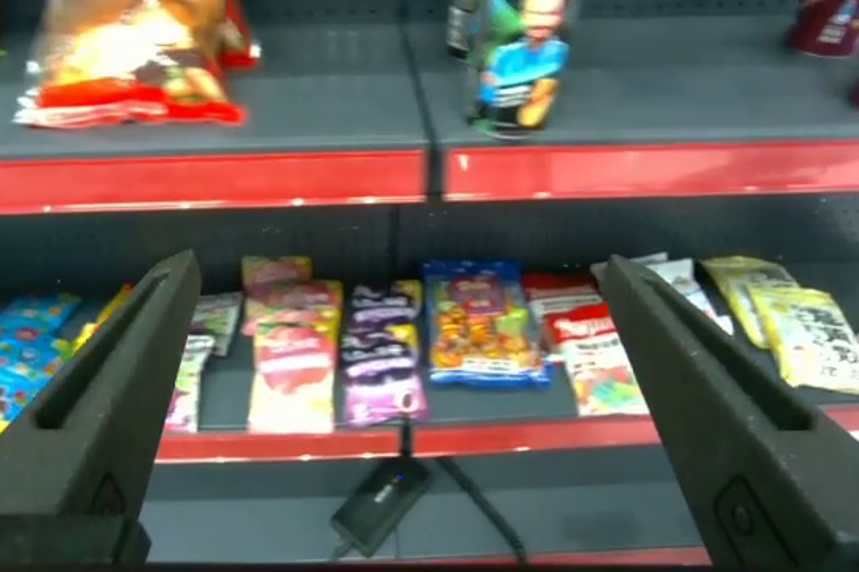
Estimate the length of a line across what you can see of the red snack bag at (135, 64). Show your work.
Actual span ≈ 16.4 cm
Edge pixels: (29, 64), (218, 64)
Span in the image = 218 - 29 = 189 px
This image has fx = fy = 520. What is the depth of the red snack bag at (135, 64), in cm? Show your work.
Distance from the camera = focal length · actual span / span in the image = 520 · 16.4 / 189 = 45.1 cm
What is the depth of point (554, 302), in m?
0.818
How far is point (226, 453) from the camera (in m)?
0.700
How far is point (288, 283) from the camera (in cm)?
85.7
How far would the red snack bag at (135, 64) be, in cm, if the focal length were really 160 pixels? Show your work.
Distance from the camera = focal length · actual span / span in the image = 160 · 16.4 / 189 = 13.9 cm
